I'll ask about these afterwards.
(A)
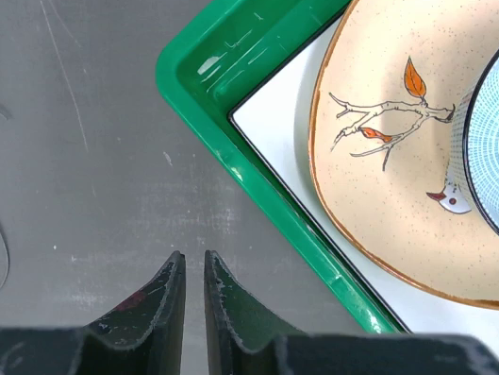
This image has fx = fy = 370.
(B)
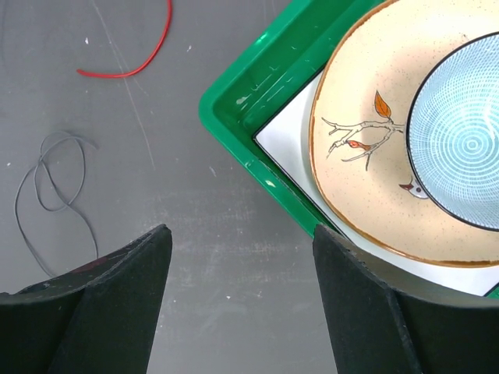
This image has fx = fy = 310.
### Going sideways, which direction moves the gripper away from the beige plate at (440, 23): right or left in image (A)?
left

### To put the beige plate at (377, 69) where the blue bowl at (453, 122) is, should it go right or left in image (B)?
right

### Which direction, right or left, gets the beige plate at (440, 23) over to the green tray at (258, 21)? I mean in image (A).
left

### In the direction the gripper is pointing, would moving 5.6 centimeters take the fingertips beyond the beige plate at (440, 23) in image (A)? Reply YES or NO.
NO

